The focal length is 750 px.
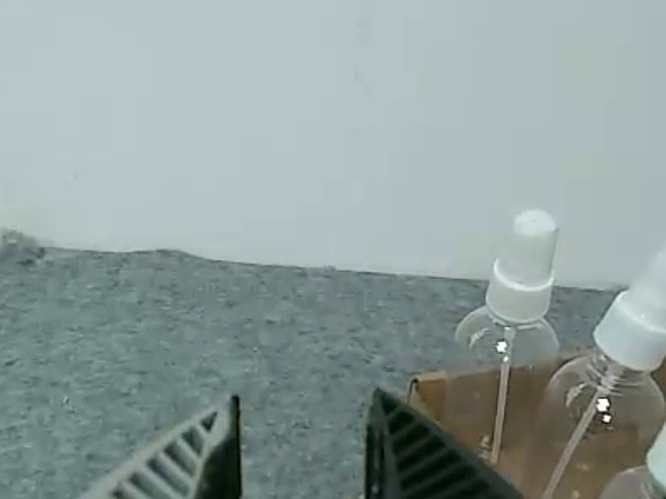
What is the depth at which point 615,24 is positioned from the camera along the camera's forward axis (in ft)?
1.763

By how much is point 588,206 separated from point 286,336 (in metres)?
0.268

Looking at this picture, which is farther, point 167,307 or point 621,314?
point 167,307

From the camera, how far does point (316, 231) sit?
0.638 m

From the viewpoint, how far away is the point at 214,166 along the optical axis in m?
0.612

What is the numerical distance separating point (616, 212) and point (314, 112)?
255mm

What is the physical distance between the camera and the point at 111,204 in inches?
25.01

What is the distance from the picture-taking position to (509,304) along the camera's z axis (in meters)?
0.323

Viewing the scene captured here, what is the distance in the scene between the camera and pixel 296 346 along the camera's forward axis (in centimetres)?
52.7

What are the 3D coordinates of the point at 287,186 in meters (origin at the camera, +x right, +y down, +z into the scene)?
(-0.037, -0.052, 0.617)

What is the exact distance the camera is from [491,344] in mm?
334

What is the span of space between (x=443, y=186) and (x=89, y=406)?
31.8cm

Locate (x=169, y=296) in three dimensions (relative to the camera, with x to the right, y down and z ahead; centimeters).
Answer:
(-12.4, 3.5, 56.7)

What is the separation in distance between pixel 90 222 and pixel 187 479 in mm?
570

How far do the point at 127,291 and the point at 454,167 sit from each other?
0.894 feet

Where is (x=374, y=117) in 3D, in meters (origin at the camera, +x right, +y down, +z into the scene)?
(0.032, -0.101, 0.584)

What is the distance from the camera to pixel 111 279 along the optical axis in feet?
1.917

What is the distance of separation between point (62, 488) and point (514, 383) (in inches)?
10.19

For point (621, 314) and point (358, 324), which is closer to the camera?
point (621, 314)

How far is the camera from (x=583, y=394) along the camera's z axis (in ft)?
0.976
